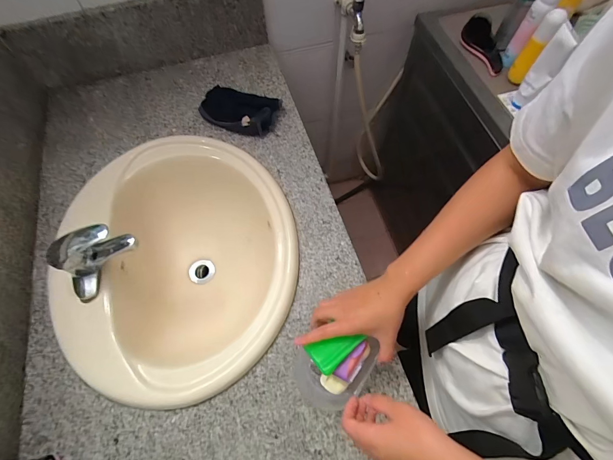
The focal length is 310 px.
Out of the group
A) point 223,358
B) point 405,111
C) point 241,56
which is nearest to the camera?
point 223,358

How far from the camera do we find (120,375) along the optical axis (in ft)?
1.636

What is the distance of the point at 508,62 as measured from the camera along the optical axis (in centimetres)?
71.1

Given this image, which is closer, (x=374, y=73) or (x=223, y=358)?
(x=223, y=358)

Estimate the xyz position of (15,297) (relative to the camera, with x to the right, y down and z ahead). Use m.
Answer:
(-0.499, 0.115, 0.534)

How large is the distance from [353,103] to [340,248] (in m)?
0.728

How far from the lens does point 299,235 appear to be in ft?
1.990

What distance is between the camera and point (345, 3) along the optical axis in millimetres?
824

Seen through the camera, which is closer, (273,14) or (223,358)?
(223,358)

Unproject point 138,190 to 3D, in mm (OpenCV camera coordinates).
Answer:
(-374, -89, 693)

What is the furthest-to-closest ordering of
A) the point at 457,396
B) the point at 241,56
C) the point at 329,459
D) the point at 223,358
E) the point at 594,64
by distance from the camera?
1. the point at 241,56
2. the point at 223,358
3. the point at 329,459
4. the point at 457,396
5. the point at 594,64

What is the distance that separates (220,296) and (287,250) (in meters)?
0.229

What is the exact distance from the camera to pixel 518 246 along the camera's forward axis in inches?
12.31

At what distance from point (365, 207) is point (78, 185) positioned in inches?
42.66

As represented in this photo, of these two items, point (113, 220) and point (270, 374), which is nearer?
point (270, 374)

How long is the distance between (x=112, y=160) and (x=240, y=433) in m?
0.603

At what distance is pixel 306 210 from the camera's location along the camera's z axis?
2.073 feet

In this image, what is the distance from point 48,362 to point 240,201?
1.504 ft

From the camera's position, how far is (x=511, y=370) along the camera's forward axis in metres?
0.312

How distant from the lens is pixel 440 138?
1152 millimetres

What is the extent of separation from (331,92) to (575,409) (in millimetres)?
1054

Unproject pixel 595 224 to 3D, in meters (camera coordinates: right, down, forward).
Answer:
(0.196, -0.004, 0.211)

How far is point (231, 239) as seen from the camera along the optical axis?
0.758 meters
